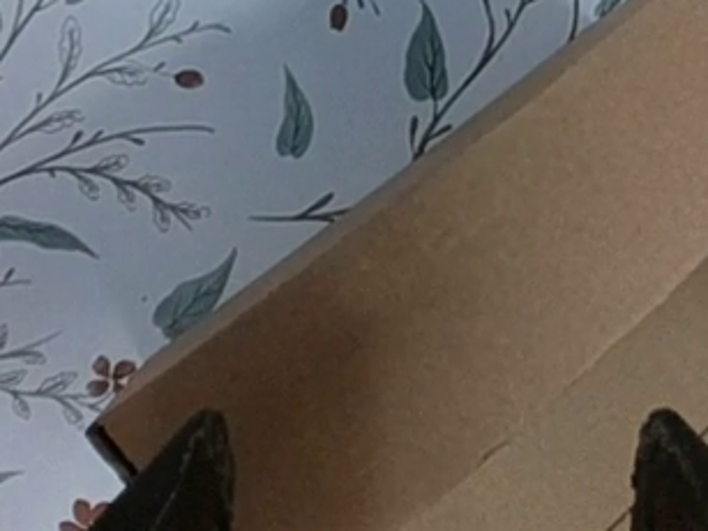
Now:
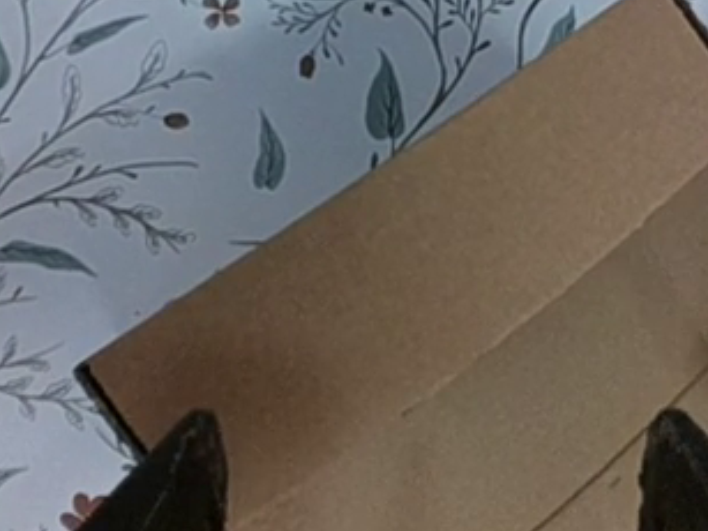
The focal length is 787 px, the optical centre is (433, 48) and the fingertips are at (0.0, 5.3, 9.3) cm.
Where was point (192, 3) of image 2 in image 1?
out of view
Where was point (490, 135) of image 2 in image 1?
[572, 114]
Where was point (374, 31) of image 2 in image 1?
out of view
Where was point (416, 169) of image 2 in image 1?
[490, 163]
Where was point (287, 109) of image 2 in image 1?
[315, 66]
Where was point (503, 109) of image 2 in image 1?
[588, 83]
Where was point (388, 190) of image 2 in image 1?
[457, 191]
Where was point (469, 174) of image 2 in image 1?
[551, 164]
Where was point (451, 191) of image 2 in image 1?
[532, 187]
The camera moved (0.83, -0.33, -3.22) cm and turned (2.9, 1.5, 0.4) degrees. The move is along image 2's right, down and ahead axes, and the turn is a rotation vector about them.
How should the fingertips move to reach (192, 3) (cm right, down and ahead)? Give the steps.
In image 1: out of view, so can't triangulate
Estimated depth ≈ 26.6 cm
Right of the camera ≈ -8.4 cm
Down from the camera ≈ -1.6 cm
From the fingertips = (right, down, depth) − fingertips = (-8.4, -1.6, 26.6) − (0.0, 5.3, 9.3) = (-8.4, -6.9, 17.3) cm
Between the fingers? no
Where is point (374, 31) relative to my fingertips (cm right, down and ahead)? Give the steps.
In image 1: out of view, so can't triangulate
Estimated depth ≈ 28.5 cm
Right of the camera = (x − centre x) × depth / focal length = (374 − 433) × 28.5 / 787 = -2.1 cm
Down from the camera = (y − centre y) × depth / focal length = (31 − 48) × 28.5 / 787 = -0.6 cm
From the fingertips = (right, down, depth) − fingertips = (-2.1, -0.6, 28.5) − (0.0, 5.3, 9.3) = (-2.1, -5.9, 19.2) cm
Between the fingers? no
